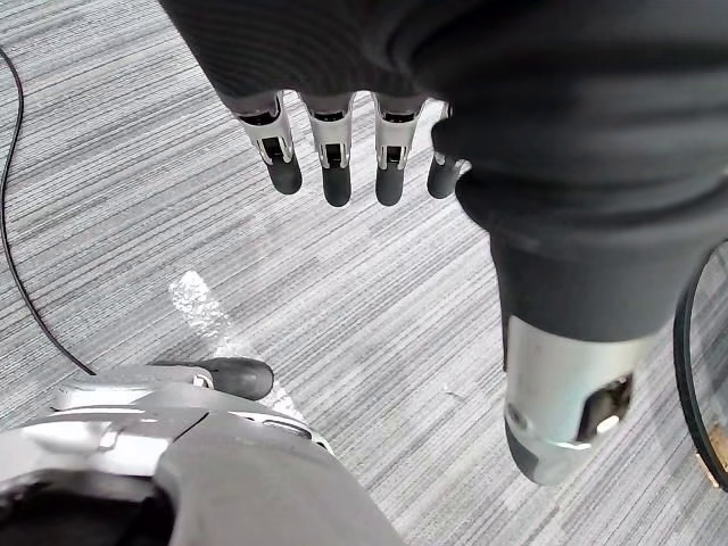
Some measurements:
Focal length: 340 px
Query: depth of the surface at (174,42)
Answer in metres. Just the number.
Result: 0.615
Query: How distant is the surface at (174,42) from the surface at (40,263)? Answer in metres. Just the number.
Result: 0.438
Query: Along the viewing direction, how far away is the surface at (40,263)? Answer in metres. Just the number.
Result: 0.505
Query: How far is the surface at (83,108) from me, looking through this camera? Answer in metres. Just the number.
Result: 0.555
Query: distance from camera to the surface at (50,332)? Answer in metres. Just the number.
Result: 0.493
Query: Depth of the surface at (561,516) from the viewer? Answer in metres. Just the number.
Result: 0.628
